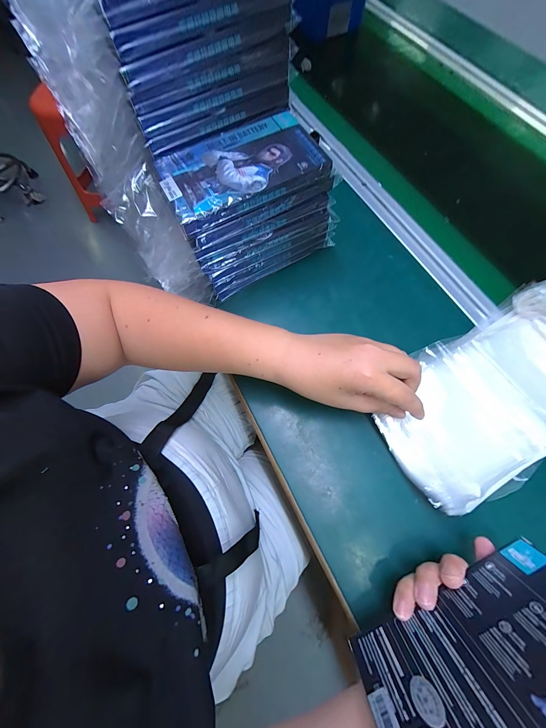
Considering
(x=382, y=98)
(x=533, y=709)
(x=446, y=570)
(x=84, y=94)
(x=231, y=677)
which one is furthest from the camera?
(x=382, y=98)

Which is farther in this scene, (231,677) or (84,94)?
(231,677)

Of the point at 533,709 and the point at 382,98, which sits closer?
the point at 533,709

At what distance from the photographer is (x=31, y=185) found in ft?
5.125

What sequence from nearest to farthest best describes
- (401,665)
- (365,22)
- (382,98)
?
(401,665) → (365,22) → (382,98)

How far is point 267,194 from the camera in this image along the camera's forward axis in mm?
264

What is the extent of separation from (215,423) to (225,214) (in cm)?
29.9

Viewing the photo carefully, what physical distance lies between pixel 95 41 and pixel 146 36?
0.040 m

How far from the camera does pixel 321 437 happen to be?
29.6cm

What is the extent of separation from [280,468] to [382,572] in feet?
0.427

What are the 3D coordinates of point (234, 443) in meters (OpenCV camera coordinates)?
(-0.065, 0.132, 0.446)

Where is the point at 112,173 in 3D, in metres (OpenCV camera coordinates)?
(-0.168, -0.200, 0.281)

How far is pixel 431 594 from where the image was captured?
21.3 centimetres

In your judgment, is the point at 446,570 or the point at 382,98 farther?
the point at 382,98

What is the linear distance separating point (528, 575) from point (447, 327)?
0.242 metres

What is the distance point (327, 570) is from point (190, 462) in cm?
18.1

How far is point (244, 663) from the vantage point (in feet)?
1.063

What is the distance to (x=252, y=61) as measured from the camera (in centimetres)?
25.9

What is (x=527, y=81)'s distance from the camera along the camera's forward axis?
49.0 cm

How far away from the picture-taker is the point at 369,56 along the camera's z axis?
0.635 meters

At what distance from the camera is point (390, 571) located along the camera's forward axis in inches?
9.79

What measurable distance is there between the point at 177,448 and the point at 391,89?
0.977 m

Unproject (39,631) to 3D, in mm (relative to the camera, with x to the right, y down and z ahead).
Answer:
(-115, 132, 132)
